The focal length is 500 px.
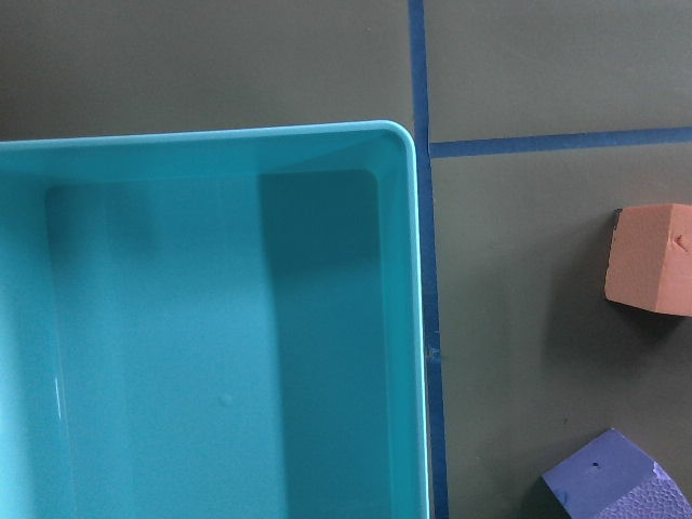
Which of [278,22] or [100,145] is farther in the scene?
[278,22]

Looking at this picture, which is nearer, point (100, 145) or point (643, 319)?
point (100, 145)

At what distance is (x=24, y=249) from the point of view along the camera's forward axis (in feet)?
1.044

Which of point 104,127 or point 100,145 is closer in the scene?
point 100,145

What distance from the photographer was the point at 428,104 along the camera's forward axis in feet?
1.083

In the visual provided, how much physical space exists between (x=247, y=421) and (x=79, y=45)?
27.3cm

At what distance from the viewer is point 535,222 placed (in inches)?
13.23

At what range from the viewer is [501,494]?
0.353 metres

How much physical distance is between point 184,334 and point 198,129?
138 mm

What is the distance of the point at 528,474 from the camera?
351mm

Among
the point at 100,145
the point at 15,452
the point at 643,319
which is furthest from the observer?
the point at 643,319

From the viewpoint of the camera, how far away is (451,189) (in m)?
0.335

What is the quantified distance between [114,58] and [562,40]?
293 mm

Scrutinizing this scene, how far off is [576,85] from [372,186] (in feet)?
0.488

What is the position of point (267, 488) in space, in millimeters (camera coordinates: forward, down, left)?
(350, 157, 55)

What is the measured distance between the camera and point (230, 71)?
32.8 centimetres

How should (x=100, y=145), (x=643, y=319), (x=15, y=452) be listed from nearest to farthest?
(x=100, y=145) < (x=15, y=452) < (x=643, y=319)

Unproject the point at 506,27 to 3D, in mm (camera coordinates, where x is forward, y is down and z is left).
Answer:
(326, -152, -104)

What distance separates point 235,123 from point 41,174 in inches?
4.67

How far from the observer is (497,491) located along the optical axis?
352mm

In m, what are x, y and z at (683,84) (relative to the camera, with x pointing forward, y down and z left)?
(0.329, -0.117, -0.222)

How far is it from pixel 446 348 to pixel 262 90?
21.2 cm

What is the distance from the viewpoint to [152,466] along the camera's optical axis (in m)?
0.349
